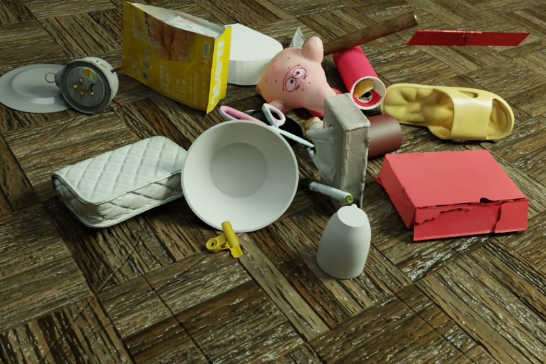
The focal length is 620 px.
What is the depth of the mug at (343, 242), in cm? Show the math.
Opposite edges: (355, 204), (335, 278)
True span across the view ≈ 11.2 cm
Apparent span = √((355 − 335)² + (278 − 204)²) = 77 px
Depth = focal length × true span / apparent span = 620 × 11.2 / 77 = 90.2 cm
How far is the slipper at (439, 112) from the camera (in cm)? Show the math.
Opposite edges: (381, 108), (514, 117)
True span across the view ≈ 26.2 cm
Apparent span = √((514 − 381)² + (117 − 108)²) = 133 px
Depth = focal length × true span / apparent span = 620 × 26.2 / 133 = 122.1 cm
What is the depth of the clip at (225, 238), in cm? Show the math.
Opposite edges: (205, 245), (240, 245)
True span across the view ≈ 5.0 cm
Apparent span = 240 − 205 = 35 px
Depth = focal length × true span / apparent span = 620 × 5.0 / 35 = 88.6 cm
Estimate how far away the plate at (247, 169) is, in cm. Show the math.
Opposite edges: (181, 176), (298, 176)
True span across the view ≈ 17.8 cm
Apparent span = 298 − 181 = 117 px
Depth = focal length × true span / apparent span = 620 × 17.8 / 117 = 94.3 cm
